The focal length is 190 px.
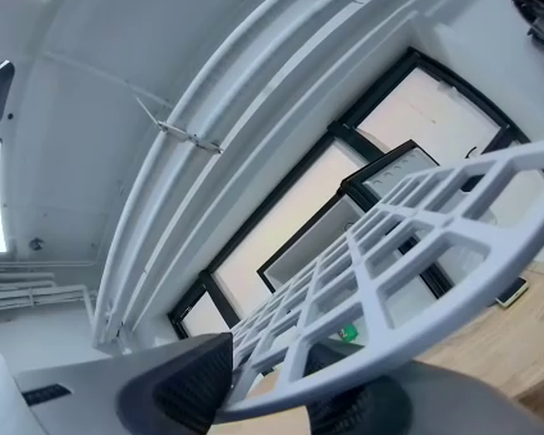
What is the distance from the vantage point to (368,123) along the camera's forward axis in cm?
117.2

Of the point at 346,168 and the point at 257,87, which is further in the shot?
the point at 346,168

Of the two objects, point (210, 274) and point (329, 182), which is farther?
point (210, 274)

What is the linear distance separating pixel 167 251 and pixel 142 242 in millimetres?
306

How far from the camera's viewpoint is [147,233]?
1189 millimetres

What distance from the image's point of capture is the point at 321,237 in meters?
0.69

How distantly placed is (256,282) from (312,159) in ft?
3.37

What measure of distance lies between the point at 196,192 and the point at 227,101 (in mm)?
629

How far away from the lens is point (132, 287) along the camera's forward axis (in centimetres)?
143.5

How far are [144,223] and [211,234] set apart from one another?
0.49 metres

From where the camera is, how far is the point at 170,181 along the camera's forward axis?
106.3cm

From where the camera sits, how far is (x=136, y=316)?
186.0 cm

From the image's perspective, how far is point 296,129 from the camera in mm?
1104

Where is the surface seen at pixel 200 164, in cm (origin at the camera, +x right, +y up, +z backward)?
(-42.3, 32.3, -109.7)

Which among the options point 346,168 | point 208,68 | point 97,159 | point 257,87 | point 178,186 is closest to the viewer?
point 208,68

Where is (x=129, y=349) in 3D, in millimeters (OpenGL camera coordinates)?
(-1791, -1615, -1709)

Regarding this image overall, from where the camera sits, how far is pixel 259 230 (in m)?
1.52

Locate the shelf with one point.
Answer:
(432, 238)
